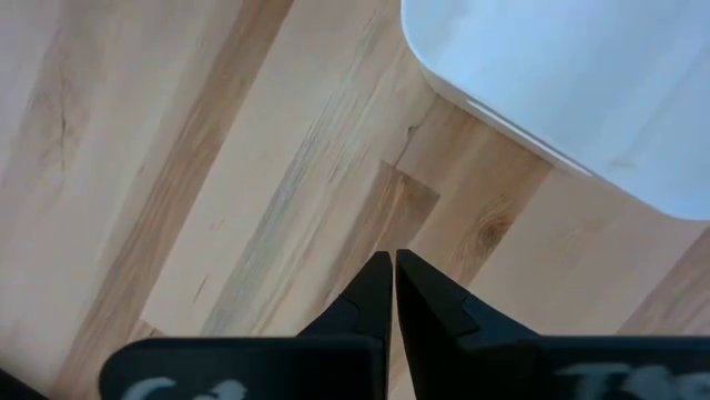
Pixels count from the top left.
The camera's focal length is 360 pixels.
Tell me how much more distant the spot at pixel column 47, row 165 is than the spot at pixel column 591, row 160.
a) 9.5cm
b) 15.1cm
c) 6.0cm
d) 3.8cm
d
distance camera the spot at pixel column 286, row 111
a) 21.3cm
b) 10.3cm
a
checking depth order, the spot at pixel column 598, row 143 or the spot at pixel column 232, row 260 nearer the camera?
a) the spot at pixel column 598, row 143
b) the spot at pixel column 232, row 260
a
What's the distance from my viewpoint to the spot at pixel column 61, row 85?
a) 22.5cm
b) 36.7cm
a
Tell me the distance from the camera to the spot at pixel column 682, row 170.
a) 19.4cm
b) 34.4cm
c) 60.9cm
a
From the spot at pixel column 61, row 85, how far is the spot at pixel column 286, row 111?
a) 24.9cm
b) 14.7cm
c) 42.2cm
b
